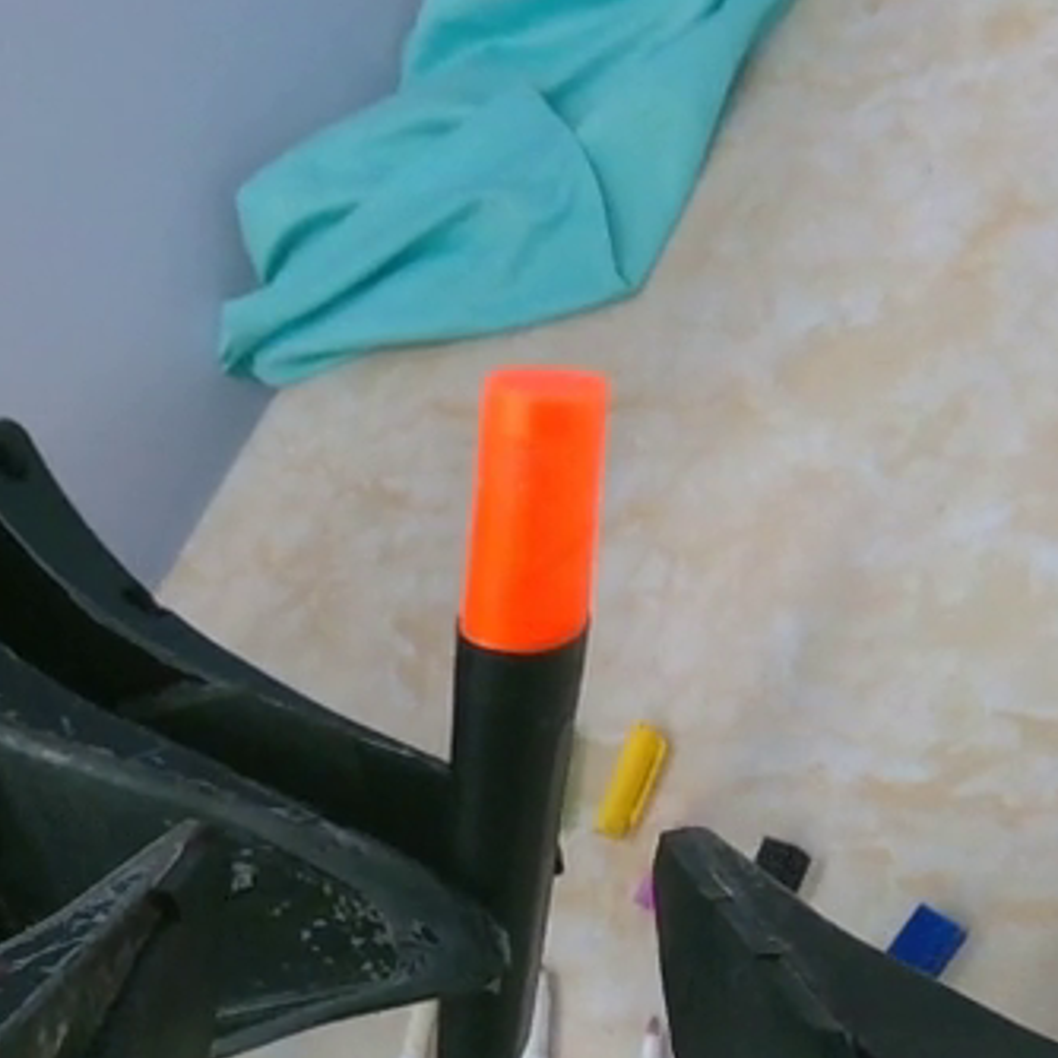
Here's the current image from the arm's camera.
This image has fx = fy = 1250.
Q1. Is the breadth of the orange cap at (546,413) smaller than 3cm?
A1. yes

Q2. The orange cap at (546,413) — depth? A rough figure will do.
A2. 15cm

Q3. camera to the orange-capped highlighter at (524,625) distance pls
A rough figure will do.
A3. 15cm

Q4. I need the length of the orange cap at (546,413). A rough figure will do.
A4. 3cm

